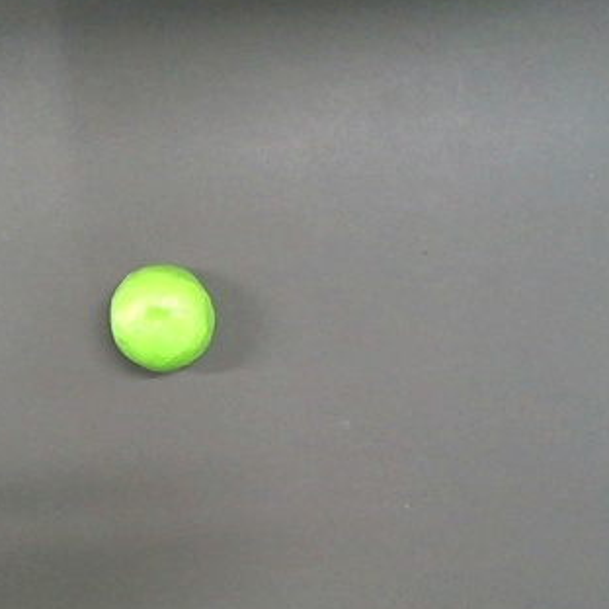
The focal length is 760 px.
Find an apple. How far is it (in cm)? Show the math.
Location: (162, 319)
Edges: (162, 264), (162, 371)
Apparent span = 371 - 264 = 107 px
Actual span ~ 7.7 cm
Depth = focal length * actual span / apparent span = 760 * 7.7 / 107 = 54.7 cm
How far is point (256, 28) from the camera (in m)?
0.556
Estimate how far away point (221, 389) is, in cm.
60.8
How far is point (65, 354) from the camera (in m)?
0.606
